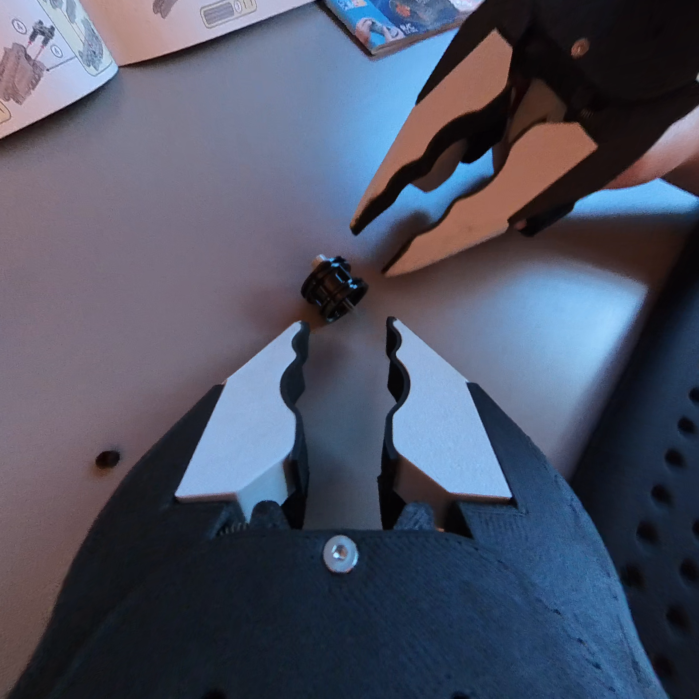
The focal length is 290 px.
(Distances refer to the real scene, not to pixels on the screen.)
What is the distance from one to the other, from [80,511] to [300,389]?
0.374 feet

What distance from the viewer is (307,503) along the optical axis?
5.53 inches

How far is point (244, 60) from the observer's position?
0.218 metres

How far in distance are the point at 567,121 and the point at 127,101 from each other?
25.7 centimetres

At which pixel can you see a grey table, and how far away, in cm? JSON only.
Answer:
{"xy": [189, 226], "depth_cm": 17.4}

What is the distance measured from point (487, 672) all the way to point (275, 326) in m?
0.149

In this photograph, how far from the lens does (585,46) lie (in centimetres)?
11.6

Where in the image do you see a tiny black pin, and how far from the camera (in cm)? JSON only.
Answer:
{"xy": [107, 458], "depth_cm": 13.2}

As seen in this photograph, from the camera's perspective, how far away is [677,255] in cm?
22.1

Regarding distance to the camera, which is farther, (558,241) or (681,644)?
(558,241)

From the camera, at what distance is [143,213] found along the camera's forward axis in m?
0.172

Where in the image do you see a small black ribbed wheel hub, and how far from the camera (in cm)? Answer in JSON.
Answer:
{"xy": [333, 288], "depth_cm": 14.6}

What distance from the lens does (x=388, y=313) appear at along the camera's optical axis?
176mm

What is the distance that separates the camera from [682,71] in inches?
4.18

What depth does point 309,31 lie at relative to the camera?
0.237 meters

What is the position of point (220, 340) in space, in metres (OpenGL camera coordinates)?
(-0.069, 0.005, -0.157)

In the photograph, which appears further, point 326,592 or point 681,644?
point 681,644

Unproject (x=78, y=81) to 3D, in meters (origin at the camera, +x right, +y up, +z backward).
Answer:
(-0.160, 0.158, -0.173)

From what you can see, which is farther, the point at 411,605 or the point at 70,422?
the point at 70,422

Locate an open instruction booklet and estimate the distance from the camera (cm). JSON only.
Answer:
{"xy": [56, 56], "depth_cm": 16.3}

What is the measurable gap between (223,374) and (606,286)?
25.6 cm
